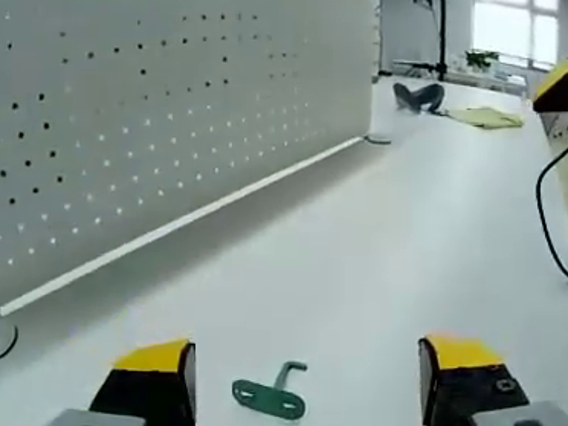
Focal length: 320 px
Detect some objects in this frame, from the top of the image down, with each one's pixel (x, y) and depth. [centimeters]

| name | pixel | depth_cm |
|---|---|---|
| green potted plant | [478, 60] | 332.6 |
| yellow cloth | [487, 118] | 85.5 |
| green hook | [275, 400] | 15.5 |

